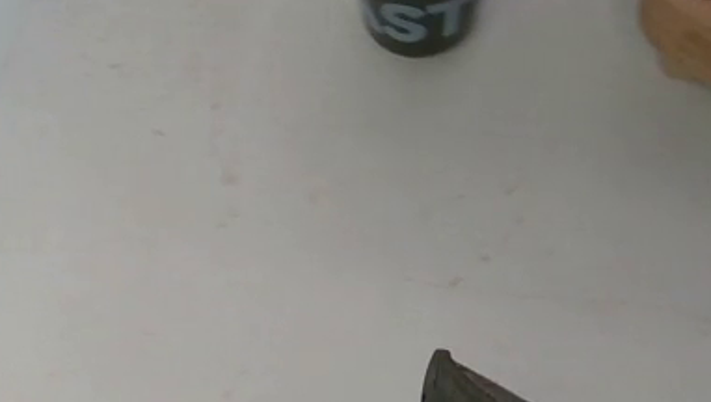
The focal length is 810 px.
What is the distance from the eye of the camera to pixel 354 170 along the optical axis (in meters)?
0.457

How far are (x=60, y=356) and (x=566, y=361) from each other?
10.12 inches

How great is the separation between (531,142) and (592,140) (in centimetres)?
3.1

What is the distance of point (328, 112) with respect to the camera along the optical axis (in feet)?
1.564

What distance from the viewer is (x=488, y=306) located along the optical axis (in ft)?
1.363

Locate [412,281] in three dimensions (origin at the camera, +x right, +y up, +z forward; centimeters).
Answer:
(2.7, -4.2, 42.3)

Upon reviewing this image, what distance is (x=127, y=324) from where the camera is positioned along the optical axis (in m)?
0.417

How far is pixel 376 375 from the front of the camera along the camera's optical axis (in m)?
0.399

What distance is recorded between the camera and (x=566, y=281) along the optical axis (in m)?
0.420

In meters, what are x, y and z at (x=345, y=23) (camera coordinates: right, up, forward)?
(-0.009, 0.107, 0.508)

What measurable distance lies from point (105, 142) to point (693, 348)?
0.332 metres

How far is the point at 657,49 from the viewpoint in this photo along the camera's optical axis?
17.32 inches

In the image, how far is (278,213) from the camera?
0.446m

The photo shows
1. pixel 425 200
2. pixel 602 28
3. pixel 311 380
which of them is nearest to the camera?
pixel 311 380

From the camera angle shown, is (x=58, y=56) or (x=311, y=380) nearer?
(x=311, y=380)

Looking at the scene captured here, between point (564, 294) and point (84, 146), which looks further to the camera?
point (84, 146)

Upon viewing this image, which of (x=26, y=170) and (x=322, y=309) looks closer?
(x=322, y=309)

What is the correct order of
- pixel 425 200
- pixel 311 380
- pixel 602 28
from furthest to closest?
pixel 602 28 → pixel 425 200 → pixel 311 380

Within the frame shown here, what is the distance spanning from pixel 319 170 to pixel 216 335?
0.364 ft

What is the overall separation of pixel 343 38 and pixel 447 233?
144 millimetres

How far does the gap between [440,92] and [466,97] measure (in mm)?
15

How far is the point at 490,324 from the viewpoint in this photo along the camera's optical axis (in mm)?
410

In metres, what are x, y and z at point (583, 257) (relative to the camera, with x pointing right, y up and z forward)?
(0.110, -0.030, 0.426)
